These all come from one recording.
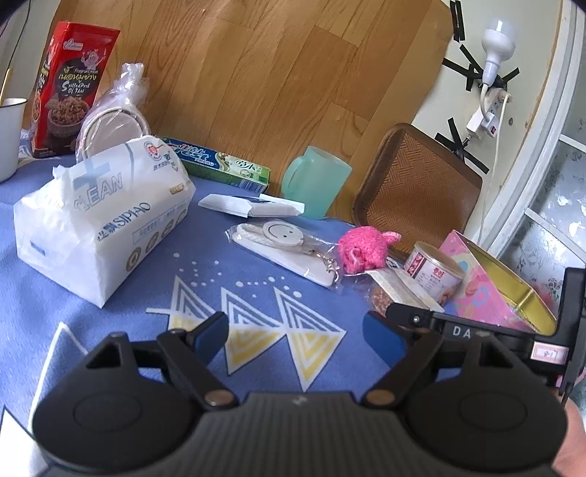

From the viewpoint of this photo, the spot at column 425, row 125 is 18.8 inches away.
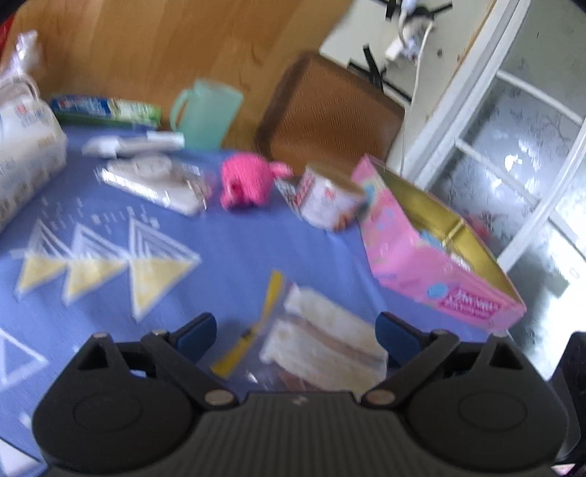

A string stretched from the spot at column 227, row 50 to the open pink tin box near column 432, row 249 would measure 16.9 inches.
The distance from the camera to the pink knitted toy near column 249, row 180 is 9.8 inches.
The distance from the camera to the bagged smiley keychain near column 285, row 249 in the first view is 10.3 inches.
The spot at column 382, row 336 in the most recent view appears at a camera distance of 5.0 inches.
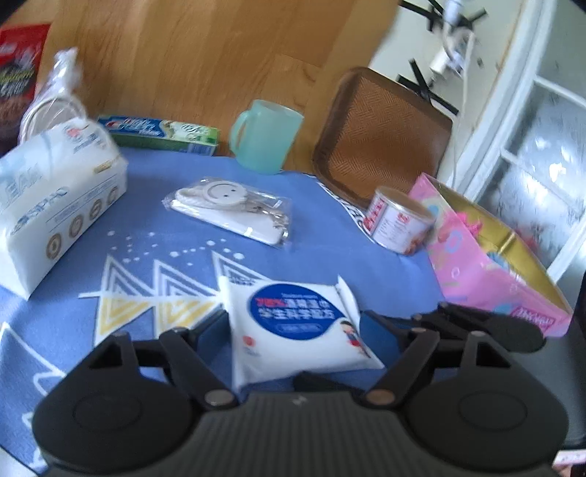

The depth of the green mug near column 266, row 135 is 13.8 inches.
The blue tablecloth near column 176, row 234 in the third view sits 7.7 inches from the camera.
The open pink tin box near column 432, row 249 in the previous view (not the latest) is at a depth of 10.0 inches.
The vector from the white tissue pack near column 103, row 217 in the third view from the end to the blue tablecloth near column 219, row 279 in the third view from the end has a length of 3.9 inches.
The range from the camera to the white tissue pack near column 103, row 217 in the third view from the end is 4.9 inches.
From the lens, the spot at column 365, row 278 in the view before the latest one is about 10.5 inches away.
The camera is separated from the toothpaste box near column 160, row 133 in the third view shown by 12.6 inches.
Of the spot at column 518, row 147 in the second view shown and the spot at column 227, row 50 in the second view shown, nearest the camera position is the spot at column 227, row 50 in the second view shown.
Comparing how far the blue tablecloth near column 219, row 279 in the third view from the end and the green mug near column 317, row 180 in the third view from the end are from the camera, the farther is the green mug.
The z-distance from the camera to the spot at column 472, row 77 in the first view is 16.7 inches.
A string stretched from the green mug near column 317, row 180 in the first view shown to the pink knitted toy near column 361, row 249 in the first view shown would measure 6.2 inches.
